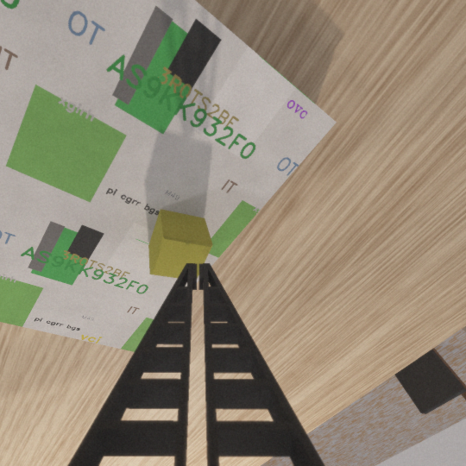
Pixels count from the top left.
The spot at pixel 463,314 lies to the gripper's right.
Viewed through the wrist-mounted camera, the book is displaced vertically from the gripper's boresight by 5.7 centimeters up.
In gripper coordinates, the vertical delta from the gripper's pointing axis to the block is 1.4 centimeters up.
